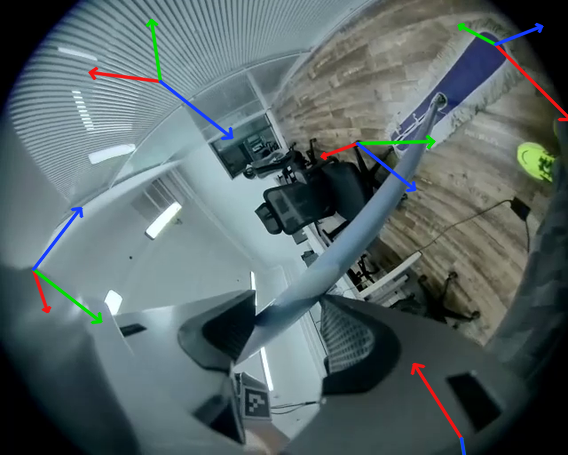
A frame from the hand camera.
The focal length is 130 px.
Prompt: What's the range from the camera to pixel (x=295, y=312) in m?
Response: 0.09 metres.

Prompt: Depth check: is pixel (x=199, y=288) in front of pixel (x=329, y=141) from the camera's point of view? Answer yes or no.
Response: No.

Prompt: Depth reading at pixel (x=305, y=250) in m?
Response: 5.76 metres.

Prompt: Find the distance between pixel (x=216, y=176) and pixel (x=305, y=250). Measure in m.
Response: 4.39 metres.

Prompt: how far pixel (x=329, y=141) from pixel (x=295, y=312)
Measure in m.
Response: 1.99 metres.

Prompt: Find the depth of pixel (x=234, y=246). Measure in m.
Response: 4.88 metres.

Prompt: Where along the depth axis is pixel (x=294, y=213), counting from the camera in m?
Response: 1.37 metres.

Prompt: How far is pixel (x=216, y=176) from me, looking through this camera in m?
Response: 3.44 metres.

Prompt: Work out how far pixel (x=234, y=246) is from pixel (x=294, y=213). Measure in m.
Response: 4.16 metres.

